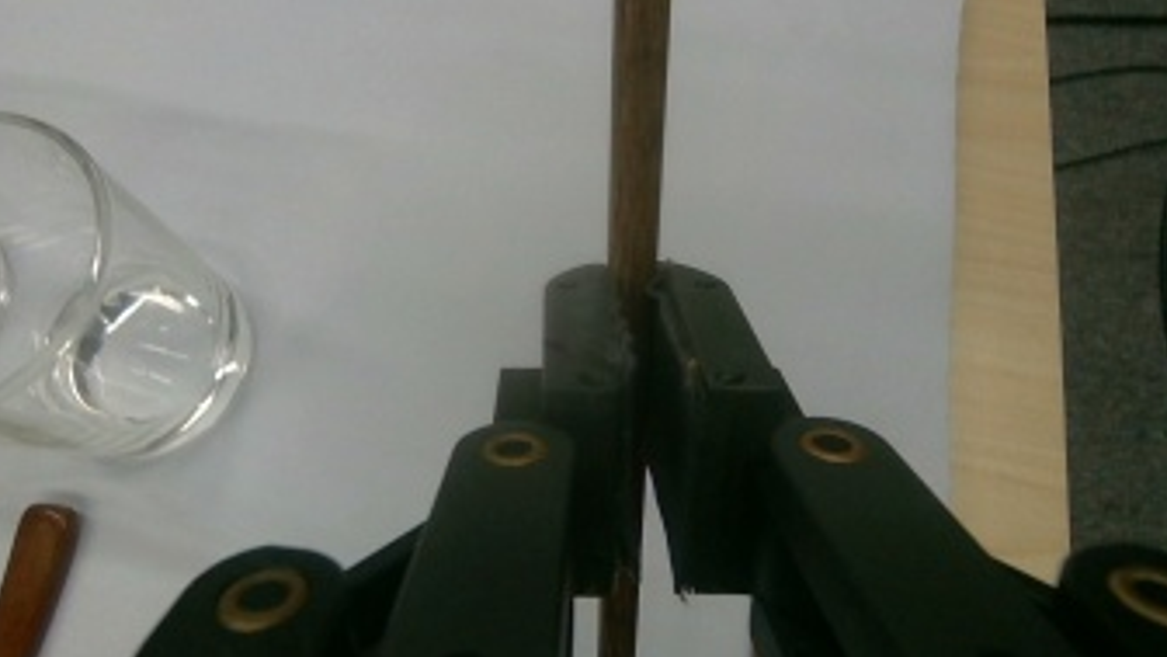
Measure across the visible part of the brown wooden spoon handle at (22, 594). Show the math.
True size ≈ 1.5 cm
Endpoints: (2, 588), (54, 605)
Size in pixels = √((54 - 2)² + (605 - 588)²) = 55 px
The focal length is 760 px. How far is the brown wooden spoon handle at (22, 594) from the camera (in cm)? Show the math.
Depth = focal length × true size / size in pixels = 760 × 1.5 / 55 = 20.7 cm
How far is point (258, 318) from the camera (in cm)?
24.2
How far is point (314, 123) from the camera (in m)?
0.267
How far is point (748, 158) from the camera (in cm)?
25.4
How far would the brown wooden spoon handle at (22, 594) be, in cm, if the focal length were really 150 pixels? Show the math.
Depth = focal length × true size / size in pixels = 150 × 1.5 / 55 = 4.1 cm
